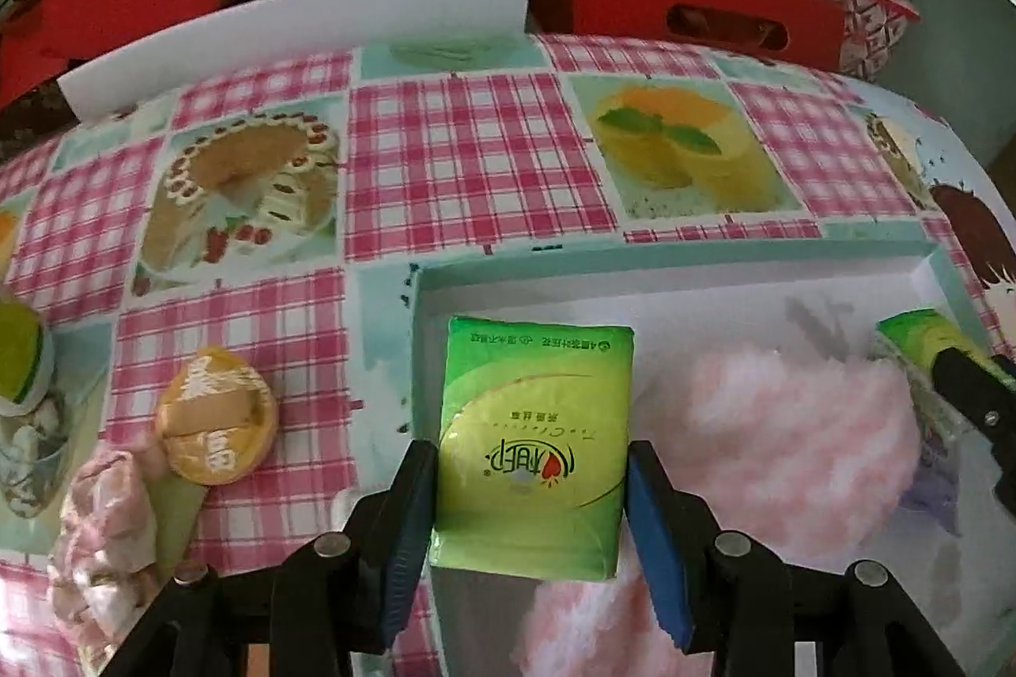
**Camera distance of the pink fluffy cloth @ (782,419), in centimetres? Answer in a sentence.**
From the lens, the pink fluffy cloth @ (782,419) is about 12.1 cm away.

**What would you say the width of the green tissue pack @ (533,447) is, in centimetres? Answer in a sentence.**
In reality, the green tissue pack @ (533,447) is 4.3 cm wide.

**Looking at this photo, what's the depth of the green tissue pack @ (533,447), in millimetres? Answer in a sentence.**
In this image, the depth of the green tissue pack @ (533,447) is roughly 107 mm.

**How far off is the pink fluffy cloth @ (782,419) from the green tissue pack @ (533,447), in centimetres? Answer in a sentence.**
The pink fluffy cloth @ (782,419) lies at a distance from the green tissue pack @ (533,447) of about 7.2 cm.

